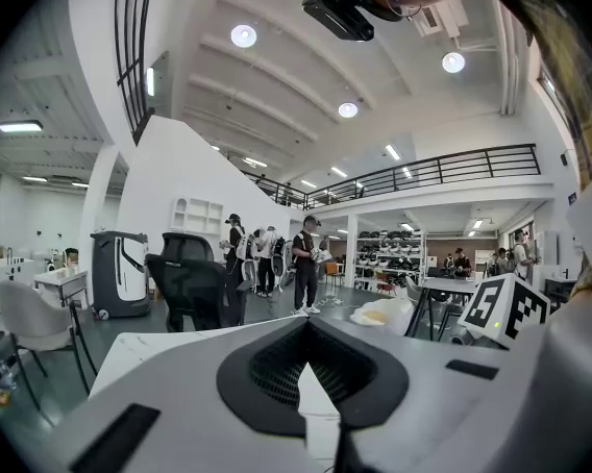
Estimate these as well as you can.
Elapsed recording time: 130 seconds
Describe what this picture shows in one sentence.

A wide fisheye view of a bright indoor workspace with white walls, chairs, tables, shelves, an upper level with black railings, and several people standing around.

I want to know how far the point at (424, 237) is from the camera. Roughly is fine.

3.1 m

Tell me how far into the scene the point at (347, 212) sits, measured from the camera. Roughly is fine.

4.8 m

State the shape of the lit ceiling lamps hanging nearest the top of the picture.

Round

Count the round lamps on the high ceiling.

Three

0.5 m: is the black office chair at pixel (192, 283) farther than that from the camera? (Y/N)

Y

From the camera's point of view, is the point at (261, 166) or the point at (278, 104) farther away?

the point at (261, 166)

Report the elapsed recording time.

130 seconds

